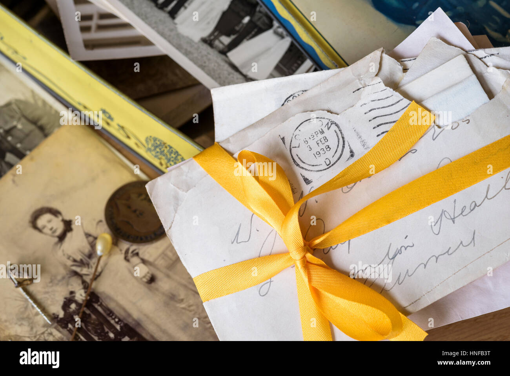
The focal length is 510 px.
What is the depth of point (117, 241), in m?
0.266
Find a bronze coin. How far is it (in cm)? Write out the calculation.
Pixel: (133, 214)
Opposite edges: (118, 188), (149, 241)
Span in the image = √((149 - 118)² + (241 - 188)²) = 61 px
Physical span ≈ 3.2 cm
Depth = focal length × physical span / span in the image = 510 × 3.2 / 61 = 26.8 cm
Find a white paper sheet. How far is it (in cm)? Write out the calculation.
Pixel: (430, 31)
Opposite edges: (388, 52), (457, 28)
Span in the image = √((457 - 388)² + (52 - 28)²) = 73 px
Physical span ≈ 2.9 cm
Depth = focal length × physical span / span in the image = 510 × 2.9 / 73 = 20.3 cm
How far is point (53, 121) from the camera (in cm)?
30.2
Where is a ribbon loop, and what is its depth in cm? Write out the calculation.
Pixel: (313, 270)
Opposite edges: (246, 151), (374, 340)
Span in the image = √((374 - 246)² + (340 - 151)²) = 228 px
Physical span ≈ 8.3 cm
Depth = focal length × physical span / span in the image = 510 × 8.3 / 228 = 18.6 cm
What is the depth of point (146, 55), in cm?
29.5
